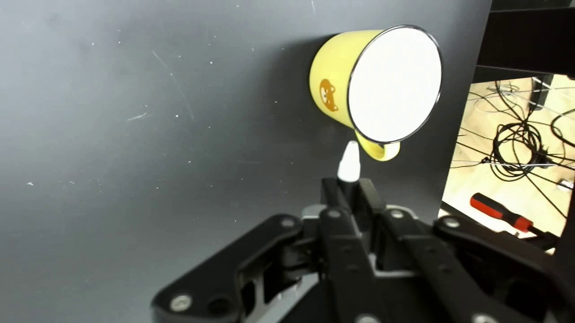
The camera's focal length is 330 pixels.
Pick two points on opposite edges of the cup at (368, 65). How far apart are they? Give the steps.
Physical span ~ 11.3 cm
Edges: (336, 35), (426, 120)
Span in the image = sqrt((426 - 336)**2 + (120 - 35)**2) = 124 px
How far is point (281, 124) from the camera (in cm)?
33.7
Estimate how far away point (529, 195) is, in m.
1.651
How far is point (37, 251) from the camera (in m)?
0.292
